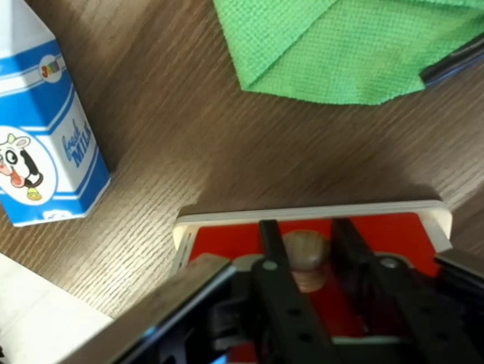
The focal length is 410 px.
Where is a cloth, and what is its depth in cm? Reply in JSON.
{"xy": [324, 51], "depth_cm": 18.2}
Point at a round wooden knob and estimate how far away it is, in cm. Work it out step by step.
Location: (304, 242)
Opposite edges: (303, 230), (317, 289)
Span in the image = √((317 - 303)² + (289 - 230)²) = 61 px
True span ≈ 2.6 cm
Depth = focal length · true span / span in the image = 410 · 2.6 / 61 = 17.5 cm
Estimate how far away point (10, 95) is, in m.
0.168
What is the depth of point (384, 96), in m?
0.185
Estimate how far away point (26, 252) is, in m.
0.272
